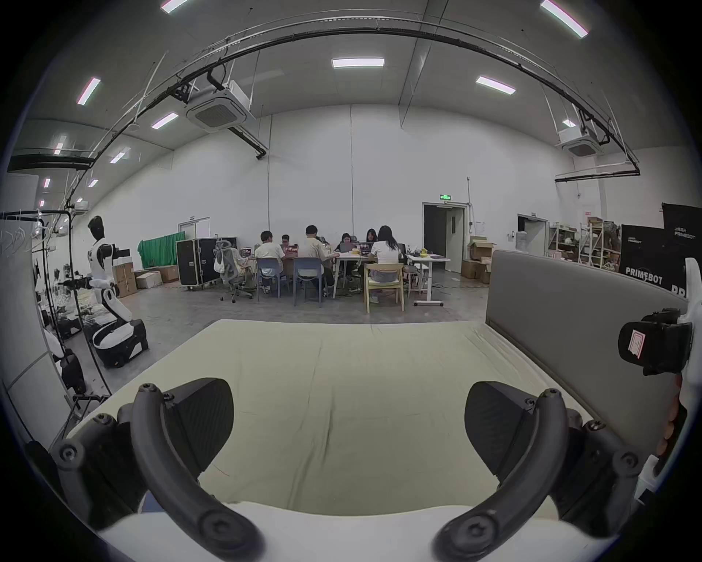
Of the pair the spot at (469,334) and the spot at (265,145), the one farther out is the spot at (265,145).
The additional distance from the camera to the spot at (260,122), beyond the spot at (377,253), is 2.28 m.
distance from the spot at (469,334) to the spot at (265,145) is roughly 7.21 m
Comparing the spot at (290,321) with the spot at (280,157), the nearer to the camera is the spot at (290,321).
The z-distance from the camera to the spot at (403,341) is 1.10 m.
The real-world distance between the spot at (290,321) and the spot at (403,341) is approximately 1.97 m.
